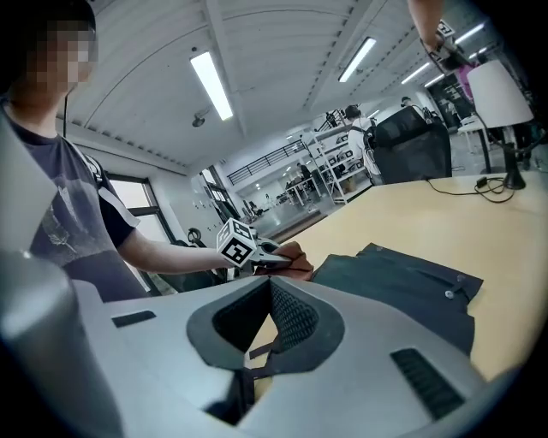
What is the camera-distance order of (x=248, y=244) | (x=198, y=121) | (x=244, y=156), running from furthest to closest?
1. (x=244, y=156)
2. (x=198, y=121)
3. (x=248, y=244)

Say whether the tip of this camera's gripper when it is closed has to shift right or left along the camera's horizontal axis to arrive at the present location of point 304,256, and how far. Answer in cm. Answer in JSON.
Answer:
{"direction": "right", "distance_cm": 9.6}

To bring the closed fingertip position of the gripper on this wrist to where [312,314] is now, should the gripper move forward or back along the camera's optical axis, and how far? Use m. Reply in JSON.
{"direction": "back", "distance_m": 0.047}

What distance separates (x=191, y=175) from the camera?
3183 millimetres

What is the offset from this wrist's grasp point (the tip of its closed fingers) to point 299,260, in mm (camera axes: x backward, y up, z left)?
(-233, -72, -81)

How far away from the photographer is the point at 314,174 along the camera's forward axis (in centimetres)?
386.1

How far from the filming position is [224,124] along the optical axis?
7.736 ft

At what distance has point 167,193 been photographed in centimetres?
210.0

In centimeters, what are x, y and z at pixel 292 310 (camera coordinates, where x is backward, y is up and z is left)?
(-7.5, -6.4, -1.3)

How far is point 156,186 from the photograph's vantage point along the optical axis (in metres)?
2.008

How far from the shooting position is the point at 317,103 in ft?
9.012

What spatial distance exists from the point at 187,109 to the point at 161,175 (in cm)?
139.3

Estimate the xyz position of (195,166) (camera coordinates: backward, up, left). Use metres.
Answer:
(-3.152, 1.338, 2.107)

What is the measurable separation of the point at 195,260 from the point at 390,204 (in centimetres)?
81.5

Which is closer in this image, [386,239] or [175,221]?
[386,239]

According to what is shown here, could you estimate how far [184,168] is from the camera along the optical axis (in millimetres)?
3017

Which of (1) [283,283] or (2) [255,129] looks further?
(2) [255,129]

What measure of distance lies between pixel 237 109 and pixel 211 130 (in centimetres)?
74.2

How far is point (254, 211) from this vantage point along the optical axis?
419.3 centimetres

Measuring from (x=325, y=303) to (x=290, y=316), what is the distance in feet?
0.095

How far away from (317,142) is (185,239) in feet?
11.520

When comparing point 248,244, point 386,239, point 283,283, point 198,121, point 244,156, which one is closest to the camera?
point 283,283

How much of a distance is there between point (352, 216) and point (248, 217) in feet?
12.127

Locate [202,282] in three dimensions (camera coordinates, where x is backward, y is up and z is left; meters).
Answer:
(-1.099, -0.667, 0.683)

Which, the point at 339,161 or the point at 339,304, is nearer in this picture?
the point at 339,304

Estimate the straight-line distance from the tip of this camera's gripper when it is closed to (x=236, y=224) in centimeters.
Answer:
21.1

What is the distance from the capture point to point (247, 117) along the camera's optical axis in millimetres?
2497
